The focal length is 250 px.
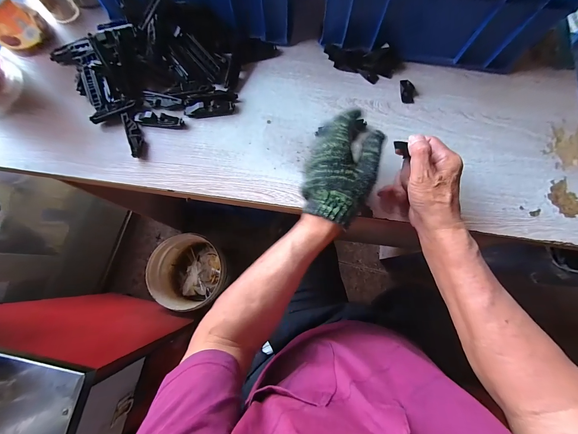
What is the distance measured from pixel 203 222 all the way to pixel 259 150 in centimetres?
88.6

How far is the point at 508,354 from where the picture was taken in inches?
9.89

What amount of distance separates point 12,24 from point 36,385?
1.864ft

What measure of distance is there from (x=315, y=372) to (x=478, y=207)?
33.1 cm

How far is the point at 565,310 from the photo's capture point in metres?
1.005

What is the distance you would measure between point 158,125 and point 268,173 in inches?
7.78

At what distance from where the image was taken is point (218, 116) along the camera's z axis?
40.6 centimetres

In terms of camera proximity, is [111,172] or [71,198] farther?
[71,198]

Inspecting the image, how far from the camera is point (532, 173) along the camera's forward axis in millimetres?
383

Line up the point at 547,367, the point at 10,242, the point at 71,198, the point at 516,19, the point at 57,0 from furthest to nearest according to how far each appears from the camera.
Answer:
the point at 71,198 > the point at 10,242 > the point at 57,0 > the point at 516,19 > the point at 547,367

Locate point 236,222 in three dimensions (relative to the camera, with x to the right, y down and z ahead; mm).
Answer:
(-277, 30, 1291)

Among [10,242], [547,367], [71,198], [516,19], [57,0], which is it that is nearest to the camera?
[547,367]

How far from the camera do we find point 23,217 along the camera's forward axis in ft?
2.987

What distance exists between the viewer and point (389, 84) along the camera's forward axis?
1.375 ft

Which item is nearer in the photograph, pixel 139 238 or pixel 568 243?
pixel 568 243

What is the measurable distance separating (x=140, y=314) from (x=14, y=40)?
38.90 inches

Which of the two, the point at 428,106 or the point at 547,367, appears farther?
the point at 428,106

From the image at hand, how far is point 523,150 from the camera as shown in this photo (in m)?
0.389

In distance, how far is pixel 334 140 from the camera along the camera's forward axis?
0.294 meters

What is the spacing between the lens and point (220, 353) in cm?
27.9

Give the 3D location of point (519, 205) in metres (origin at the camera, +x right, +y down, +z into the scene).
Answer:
(0.346, -0.018, 0.369)

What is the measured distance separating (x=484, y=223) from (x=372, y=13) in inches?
13.95

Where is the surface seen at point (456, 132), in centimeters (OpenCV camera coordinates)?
(27.1, -13.7, 39.9)
